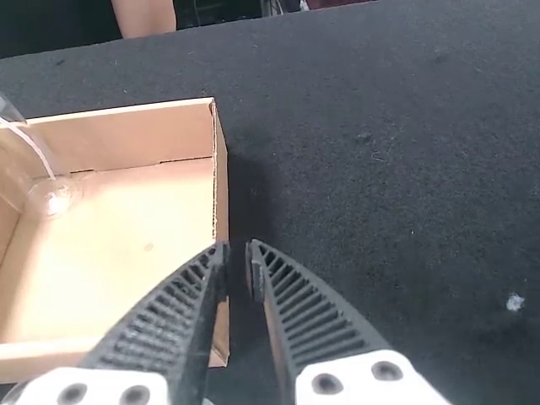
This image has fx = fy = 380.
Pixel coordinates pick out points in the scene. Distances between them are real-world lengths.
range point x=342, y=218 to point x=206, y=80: 181 millimeters
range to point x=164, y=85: 340 millimeters
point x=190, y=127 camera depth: 259 millimeters
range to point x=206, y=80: 337 millimeters
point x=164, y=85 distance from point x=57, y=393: 304 millimeters
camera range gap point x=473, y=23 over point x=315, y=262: 109 millimeters
